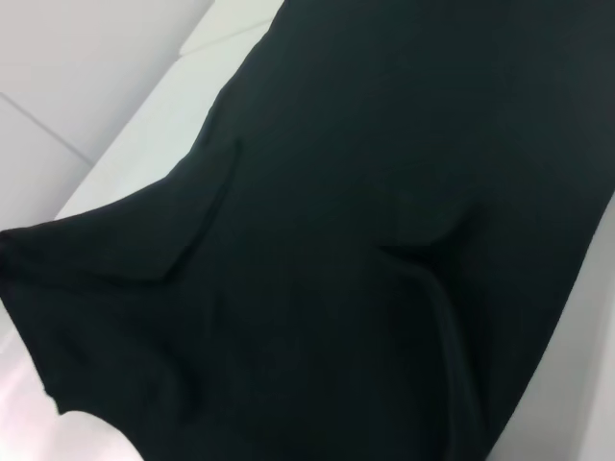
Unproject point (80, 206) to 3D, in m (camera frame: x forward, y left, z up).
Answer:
(0.807, 0.320, 0.035)

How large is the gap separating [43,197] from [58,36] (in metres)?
0.244

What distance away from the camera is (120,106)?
0.960m

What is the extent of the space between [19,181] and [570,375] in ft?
2.795

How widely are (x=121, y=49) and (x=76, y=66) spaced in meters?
0.081

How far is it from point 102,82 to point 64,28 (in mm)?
92

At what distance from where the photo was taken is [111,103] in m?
0.951

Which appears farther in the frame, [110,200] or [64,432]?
[110,200]

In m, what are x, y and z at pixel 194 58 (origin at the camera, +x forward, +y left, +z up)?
(0.876, 0.177, 0.262)

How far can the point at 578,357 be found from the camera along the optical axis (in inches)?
9.24

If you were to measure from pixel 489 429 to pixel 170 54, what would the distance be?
0.909m

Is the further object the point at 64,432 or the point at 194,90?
the point at 194,90

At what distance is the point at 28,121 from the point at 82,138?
0.081 metres

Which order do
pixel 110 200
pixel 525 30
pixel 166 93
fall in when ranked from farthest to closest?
pixel 166 93
pixel 110 200
pixel 525 30

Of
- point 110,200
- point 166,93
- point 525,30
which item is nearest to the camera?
point 525,30

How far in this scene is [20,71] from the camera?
33.88 inches

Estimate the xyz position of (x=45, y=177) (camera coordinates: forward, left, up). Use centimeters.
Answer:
(90.1, 41.0, 8.5)

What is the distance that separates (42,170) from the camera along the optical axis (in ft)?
2.942

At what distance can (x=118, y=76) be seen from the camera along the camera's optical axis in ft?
3.126

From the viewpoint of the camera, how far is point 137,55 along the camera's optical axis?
969mm

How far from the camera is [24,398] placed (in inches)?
20.72

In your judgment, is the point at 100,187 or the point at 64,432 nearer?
the point at 64,432

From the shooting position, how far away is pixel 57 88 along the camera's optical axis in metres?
0.896
